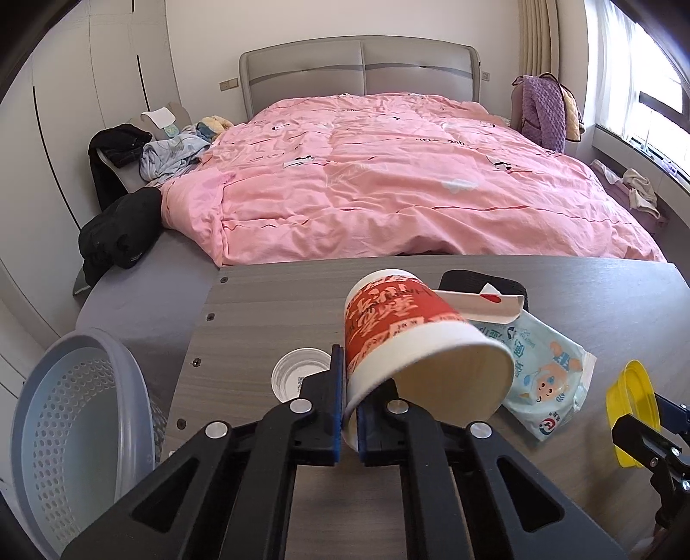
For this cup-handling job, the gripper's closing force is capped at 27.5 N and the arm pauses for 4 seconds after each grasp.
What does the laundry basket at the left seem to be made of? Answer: It seems to be made of grey-blue plastic.
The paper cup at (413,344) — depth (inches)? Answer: 3.3 in
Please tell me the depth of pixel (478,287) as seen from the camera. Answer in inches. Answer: 6.6 in
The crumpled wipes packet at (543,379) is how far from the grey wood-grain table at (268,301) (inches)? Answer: 7.7 in
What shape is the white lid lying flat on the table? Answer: Round, like a disc
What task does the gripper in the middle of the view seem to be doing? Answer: It seems to be picking up or moving a red and white cup above the table.
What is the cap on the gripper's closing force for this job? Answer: The gripper's closing force is capped at 27.5 N.
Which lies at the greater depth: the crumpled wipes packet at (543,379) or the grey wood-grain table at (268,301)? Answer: The grey wood-grain table
